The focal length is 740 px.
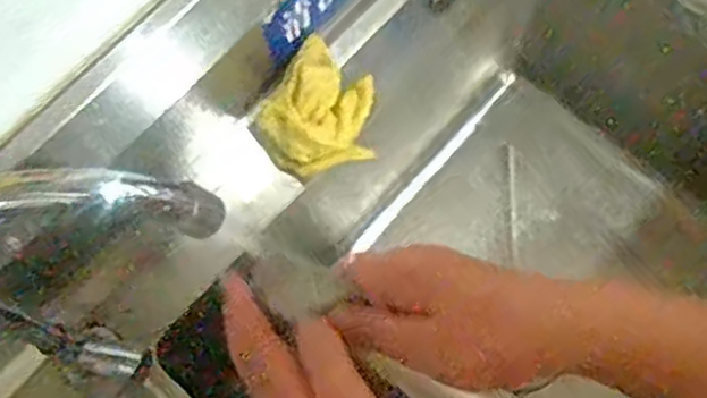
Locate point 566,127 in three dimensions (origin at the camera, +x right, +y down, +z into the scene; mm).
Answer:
(239, -80, 828)

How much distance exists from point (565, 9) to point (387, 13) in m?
0.17

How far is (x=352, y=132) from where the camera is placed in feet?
1.97

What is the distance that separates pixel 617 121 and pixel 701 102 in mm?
87

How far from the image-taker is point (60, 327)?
50.2 centimetres

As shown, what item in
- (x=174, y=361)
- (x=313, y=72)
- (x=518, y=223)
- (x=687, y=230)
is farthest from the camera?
(x=518, y=223)

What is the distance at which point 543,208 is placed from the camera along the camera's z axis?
2.715ft

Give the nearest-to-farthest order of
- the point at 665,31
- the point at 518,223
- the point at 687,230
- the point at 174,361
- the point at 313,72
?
1. the point at 174,361
2. the point at 313,72
3. the point at 665,31
4. the point at 687,230
5. the point at 518,223

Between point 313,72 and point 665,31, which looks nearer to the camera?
point 313,72

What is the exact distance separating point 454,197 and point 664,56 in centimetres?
26.2

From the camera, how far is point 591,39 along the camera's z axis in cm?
70.5

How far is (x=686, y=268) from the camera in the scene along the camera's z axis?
767 mm

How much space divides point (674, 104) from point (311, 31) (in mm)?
349

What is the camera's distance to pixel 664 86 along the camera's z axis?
69.3 centimetres

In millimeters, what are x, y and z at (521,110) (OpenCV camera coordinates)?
(188, -99, 830)

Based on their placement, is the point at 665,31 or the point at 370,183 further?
the point at 370,183

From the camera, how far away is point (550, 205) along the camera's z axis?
82.8 cm

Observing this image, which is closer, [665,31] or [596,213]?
[665,31]

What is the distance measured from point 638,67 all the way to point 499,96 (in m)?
0.17

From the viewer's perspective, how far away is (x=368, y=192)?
844 mm

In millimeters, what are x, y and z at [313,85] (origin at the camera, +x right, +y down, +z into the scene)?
(-32, -90, 595)

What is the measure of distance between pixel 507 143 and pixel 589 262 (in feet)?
0.53

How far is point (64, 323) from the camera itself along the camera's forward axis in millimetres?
506
